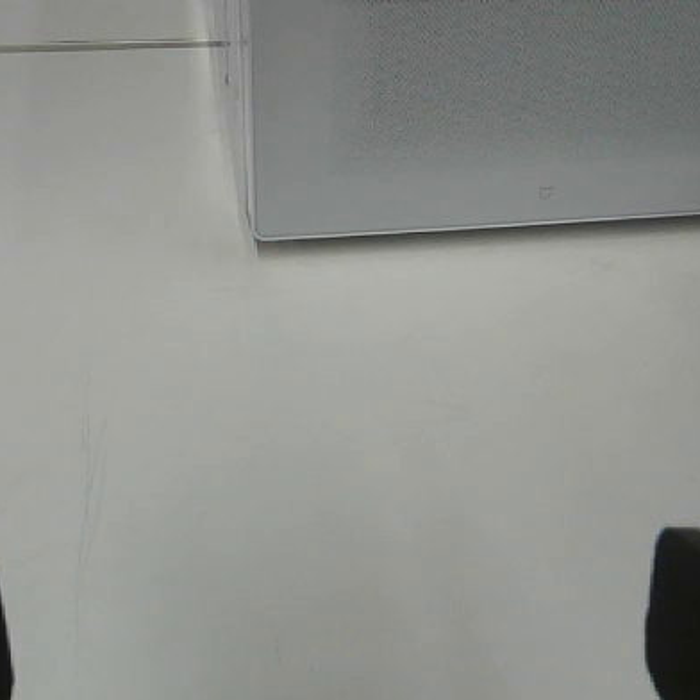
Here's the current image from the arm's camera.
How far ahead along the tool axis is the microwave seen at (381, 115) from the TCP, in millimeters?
387 millimeters.

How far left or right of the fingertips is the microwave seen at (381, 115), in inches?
1.2 inches to the right.

